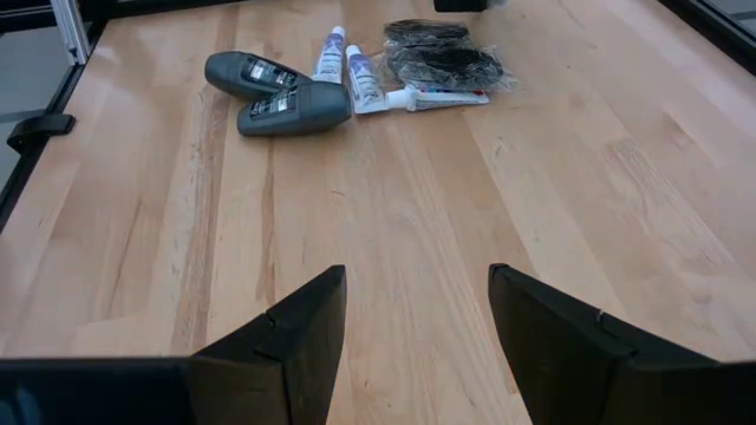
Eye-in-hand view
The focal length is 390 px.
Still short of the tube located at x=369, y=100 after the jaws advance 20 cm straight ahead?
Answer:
Yep.
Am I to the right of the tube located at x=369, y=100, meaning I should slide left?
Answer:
Yep.
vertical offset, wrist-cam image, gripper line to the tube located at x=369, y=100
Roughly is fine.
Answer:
3 cm up.
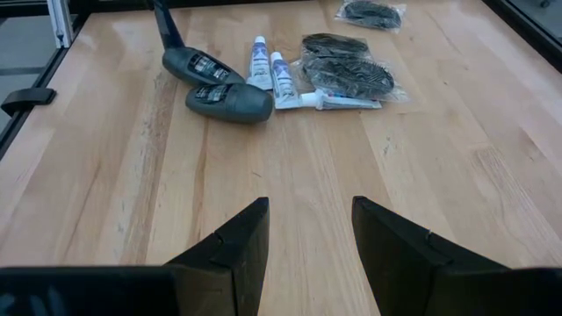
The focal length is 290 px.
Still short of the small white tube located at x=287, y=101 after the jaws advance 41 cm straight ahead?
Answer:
Nope.
